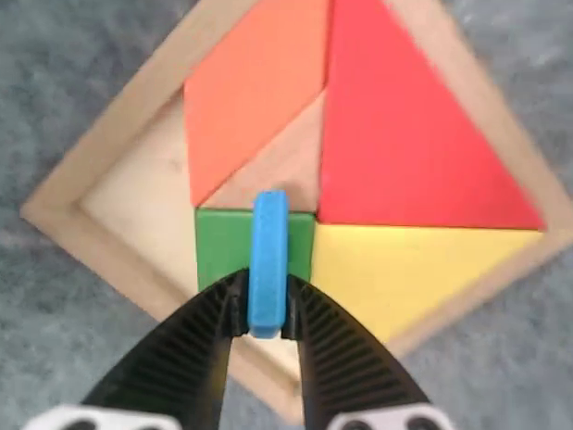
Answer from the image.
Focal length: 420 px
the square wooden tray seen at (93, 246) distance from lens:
13.2 centimetres
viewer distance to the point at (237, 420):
16.7 centimetres
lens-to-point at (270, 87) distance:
10.9 centimetres
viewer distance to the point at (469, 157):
11.6 centimetres
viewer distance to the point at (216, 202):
12.3 centimetres
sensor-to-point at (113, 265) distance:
13.5 centimetres
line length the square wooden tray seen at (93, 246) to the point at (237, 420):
9.0 centimetres
